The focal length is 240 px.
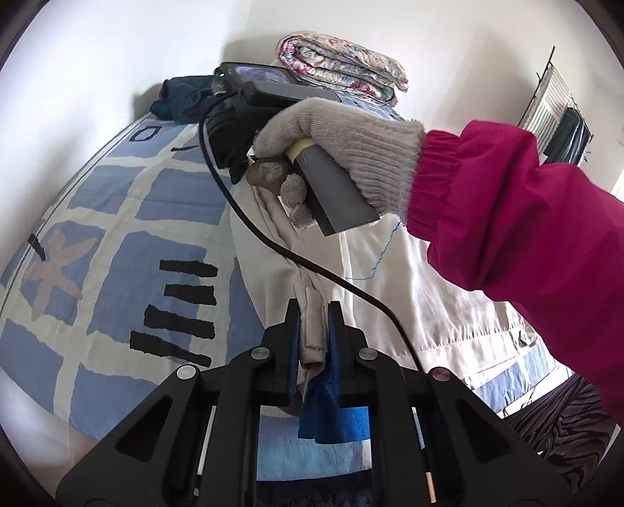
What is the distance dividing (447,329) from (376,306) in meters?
0.10

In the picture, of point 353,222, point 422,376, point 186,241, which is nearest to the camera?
point 422,376

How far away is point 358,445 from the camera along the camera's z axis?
15.4 centimetres

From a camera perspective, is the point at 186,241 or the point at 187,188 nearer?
the point at 186,241

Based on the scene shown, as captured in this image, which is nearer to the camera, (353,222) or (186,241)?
(353,222)

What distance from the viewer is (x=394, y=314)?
24.7 centimetres

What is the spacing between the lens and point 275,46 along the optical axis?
1.19 meters

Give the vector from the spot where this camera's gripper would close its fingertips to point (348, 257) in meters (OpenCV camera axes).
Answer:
(0.043, -0.022, 0.159)

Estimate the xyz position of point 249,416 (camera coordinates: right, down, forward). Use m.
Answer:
(-0.017, 0.044, 0.049)

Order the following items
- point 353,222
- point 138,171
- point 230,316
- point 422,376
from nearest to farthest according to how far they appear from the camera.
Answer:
point 422,376, point 353,222, point 230,316, point 138,171

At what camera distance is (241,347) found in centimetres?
19.5

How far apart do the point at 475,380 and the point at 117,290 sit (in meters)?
0.43

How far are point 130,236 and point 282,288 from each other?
0.754ft

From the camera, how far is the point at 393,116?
1.08 m

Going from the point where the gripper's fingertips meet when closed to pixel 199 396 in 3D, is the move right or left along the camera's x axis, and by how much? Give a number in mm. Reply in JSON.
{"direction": "left", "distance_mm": 36}

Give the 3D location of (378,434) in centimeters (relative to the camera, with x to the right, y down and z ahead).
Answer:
(1.6, 4.7, 4.4)

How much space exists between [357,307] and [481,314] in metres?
0.22

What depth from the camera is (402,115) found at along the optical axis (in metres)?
1.66

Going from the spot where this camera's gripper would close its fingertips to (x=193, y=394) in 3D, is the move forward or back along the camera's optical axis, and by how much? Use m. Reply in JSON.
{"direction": "back", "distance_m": 0.075}

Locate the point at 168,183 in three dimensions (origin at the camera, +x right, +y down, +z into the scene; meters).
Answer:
(-0.218, -0.095, 0.304)

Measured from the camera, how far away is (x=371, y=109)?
39.70 inches

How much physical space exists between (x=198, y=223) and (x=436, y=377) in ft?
0.95

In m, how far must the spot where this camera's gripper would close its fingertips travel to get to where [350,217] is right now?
0.06

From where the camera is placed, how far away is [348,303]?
24.3cm

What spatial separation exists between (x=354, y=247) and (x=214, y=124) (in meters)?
0.22

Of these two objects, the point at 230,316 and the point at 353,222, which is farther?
the point at 230,316

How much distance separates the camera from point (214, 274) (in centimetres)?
23.6
